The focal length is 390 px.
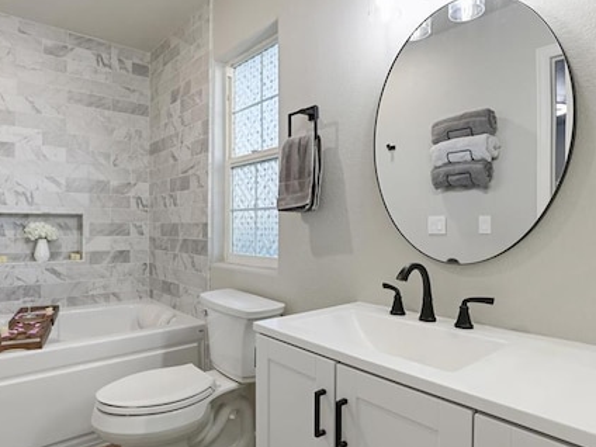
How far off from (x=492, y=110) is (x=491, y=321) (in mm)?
676

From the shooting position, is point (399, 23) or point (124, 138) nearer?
point (399, 23)

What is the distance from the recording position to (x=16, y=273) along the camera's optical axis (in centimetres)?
265

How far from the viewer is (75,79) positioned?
293cm

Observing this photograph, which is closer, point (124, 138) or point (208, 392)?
point (208, 392)

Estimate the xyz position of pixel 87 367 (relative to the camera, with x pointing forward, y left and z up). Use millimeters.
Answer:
(2040, 1189, -813)

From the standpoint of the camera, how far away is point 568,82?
3.82 feet

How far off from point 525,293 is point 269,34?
185 cm

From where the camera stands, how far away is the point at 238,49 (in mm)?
2419

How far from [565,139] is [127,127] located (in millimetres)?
3072

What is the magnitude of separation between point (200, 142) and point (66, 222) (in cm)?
133

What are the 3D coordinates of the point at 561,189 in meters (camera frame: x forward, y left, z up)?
(1.18, -0.73, 0.09)

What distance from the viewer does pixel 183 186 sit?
2.85 metres

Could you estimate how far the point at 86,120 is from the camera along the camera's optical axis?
2.98 m

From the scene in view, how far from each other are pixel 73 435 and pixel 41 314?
0.86 metres

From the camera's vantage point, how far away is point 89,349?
2052 millimetres

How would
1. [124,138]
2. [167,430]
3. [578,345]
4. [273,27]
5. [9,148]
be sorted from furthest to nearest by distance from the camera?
1. [124,138]
2. [9,148]
3. [273,27]
4. [167,430]
5. [578,345]

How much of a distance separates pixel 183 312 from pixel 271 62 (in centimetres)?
183

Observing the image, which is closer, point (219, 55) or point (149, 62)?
point (219, 55)

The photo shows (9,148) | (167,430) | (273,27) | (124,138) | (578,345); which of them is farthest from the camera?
(124,138)

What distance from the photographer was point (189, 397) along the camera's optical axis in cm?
159

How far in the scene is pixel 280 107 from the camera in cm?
207

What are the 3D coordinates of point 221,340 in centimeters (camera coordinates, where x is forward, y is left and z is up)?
(191, 40, -60)
